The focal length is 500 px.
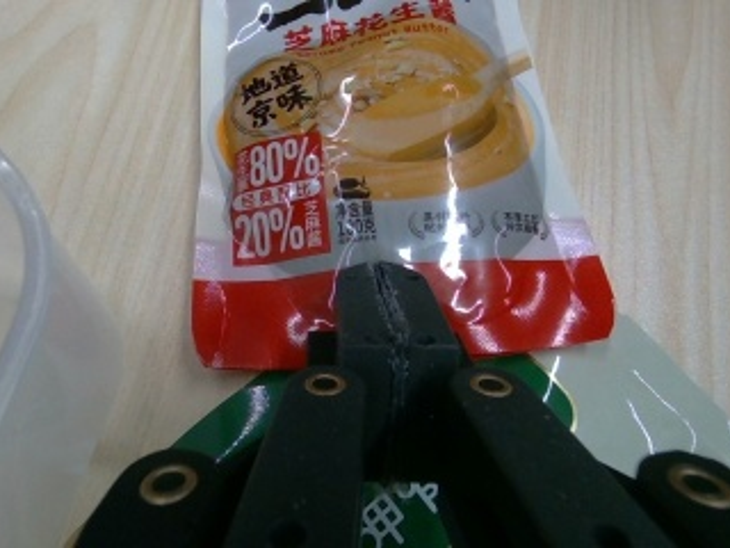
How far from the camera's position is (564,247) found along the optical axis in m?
0.117

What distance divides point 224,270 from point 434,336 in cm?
5.4

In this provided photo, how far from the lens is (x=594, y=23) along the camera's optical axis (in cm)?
15.4

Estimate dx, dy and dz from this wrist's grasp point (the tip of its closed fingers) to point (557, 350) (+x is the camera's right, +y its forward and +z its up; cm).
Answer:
(4.1, 0.1, -1.0)

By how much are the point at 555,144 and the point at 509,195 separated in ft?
0.106

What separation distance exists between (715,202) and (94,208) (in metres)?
0.160

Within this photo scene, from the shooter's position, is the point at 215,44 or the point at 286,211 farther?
the point at 215,44

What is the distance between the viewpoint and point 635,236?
129 mm

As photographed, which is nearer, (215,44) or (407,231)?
(407,231)

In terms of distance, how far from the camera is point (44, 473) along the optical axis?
9.5cm

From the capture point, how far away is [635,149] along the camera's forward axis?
13.9 cm

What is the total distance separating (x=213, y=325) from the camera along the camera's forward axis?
0.104m

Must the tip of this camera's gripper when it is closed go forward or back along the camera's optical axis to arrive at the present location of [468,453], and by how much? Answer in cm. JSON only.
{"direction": "back", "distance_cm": 4.9}

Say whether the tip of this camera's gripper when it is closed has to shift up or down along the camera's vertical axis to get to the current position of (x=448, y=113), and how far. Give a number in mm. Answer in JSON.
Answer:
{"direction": "up", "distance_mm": 45}

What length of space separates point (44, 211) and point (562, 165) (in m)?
0.133

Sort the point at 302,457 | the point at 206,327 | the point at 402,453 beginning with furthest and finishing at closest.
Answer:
the point at 206,327 > the point at 402,453 > the point at 302,457

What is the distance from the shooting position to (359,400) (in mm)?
65

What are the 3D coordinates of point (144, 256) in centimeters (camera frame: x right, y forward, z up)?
(-5.4, 11.7, 0.4)

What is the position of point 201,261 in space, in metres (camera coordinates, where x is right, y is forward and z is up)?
(-0.037, 0.111, 0.003)

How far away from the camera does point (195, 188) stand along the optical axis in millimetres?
125

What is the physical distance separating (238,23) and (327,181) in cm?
6.2

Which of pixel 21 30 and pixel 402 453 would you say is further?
pixel 21 30

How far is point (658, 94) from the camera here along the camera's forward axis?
0.479 ft

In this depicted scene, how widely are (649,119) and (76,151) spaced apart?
157 mm

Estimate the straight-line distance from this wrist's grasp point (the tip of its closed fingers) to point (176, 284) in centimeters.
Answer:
4.7

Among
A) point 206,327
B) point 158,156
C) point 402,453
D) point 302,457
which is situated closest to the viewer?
point 302,457

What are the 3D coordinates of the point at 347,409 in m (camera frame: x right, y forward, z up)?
(-0.002, 0.064, -0.017)
